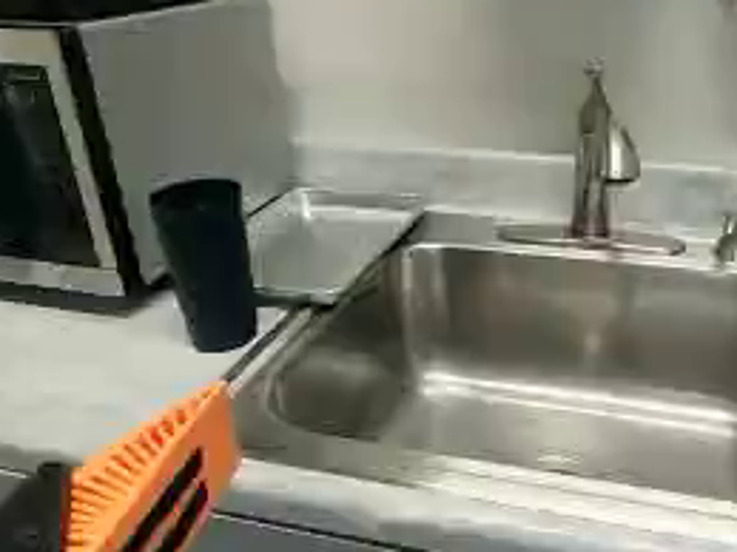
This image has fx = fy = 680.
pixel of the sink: 542,342
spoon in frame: NO
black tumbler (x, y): 206,266
